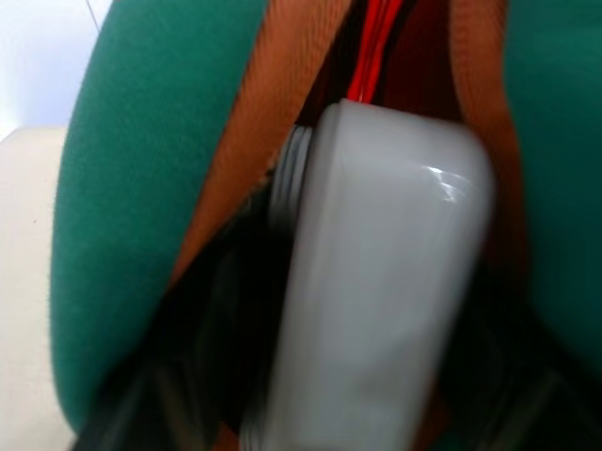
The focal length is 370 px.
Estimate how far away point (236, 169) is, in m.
0.06
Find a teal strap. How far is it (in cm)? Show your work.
Location: (166, 70)
Opposite edges: (60, 175), (189, 220)
Apparent span = √((189 - 60)² + (220 - 175)²) = 137 px
True span ≈ 2.0 cm
Distance from the camera = focal length × true span / apparent span = 370 × 2.0 / 137 = 5.4 cm
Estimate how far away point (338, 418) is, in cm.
6.3
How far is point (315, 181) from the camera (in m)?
0.06
